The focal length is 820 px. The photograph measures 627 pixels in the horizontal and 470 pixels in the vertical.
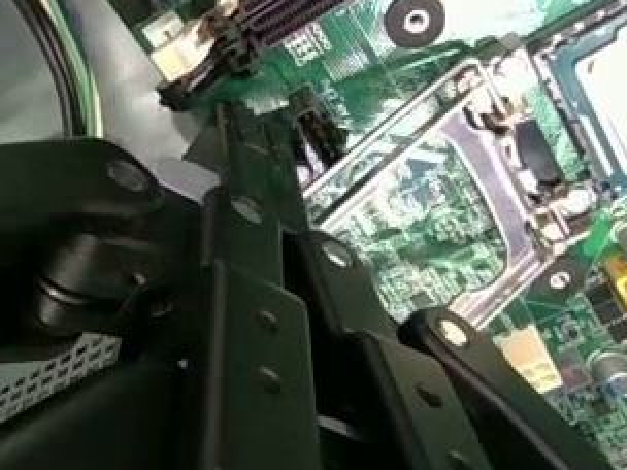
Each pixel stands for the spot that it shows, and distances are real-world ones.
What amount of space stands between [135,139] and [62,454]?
124 mm

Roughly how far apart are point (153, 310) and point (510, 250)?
10.8cm

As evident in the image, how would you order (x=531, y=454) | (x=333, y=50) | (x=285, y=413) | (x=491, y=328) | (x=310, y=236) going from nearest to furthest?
(x=285, y=413) < (x=531, y=454) < (x=310, y=236) < (x=333, y=50) < (x=491, y=328)

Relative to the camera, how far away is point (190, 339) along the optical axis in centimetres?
9.1

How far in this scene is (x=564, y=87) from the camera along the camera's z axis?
175 millimetres

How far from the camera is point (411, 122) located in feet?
0.591

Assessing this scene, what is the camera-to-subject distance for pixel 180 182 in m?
0.125

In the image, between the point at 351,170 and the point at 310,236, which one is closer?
the point at 310,236

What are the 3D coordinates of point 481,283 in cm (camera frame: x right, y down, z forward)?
(3.9, 1.1, 20.5)

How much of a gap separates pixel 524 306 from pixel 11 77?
13.4 cm

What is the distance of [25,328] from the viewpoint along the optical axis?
0.104 metres

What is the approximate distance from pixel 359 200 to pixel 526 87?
0.139 feet

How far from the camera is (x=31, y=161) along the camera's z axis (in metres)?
0.102

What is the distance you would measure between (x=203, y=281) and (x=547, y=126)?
0.350 ft

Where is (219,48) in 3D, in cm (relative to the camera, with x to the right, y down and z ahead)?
(-1.8, -3.6, 15.5)

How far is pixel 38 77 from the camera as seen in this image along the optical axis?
6.92 inches

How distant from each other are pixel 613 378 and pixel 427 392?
0.418 ft

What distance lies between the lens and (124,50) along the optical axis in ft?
0.568

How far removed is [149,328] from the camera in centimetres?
10.4

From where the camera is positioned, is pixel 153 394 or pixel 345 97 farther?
pixel 345 97

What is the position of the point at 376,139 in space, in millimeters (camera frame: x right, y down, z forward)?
(13, -21, 182)

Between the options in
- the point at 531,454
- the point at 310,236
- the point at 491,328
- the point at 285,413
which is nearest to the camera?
the point at 285,413

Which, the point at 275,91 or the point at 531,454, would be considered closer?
the point at 531,454
